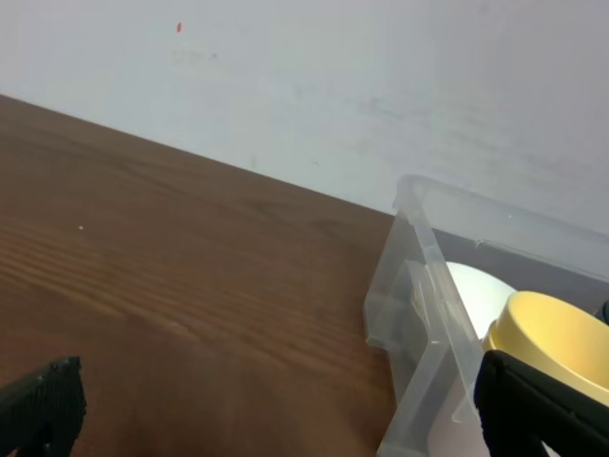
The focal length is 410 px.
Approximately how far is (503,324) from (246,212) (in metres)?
0.342

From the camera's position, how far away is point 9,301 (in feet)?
0.942

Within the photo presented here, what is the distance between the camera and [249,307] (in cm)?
36.9

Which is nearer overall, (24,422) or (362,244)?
(24,422)

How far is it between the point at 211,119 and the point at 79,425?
539 mm

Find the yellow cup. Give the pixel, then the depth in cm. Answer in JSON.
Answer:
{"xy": [574, 356], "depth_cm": 24.0}

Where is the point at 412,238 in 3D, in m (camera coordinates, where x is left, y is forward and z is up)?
(-0.076, 0.300, -0.007)

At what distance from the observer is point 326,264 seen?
47.1 centimetres

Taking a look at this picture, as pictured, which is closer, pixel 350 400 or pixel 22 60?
pixel 350 400

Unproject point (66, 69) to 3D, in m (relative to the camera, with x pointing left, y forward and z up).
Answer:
(0.338, 0.555, 0.226)

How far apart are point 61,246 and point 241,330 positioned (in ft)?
0.591

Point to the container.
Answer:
(409,305)

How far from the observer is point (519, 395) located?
8.7 cm

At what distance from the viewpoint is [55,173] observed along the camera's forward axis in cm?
45.1

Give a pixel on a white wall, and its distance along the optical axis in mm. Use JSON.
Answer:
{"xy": [307, 89], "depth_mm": 552}

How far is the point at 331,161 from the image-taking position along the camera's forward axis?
23.61 inches

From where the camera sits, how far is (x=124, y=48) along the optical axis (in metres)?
0.538

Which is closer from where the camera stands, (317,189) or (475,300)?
(475,300)

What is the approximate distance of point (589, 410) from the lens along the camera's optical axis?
0.233 feet

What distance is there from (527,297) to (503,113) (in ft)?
1.242
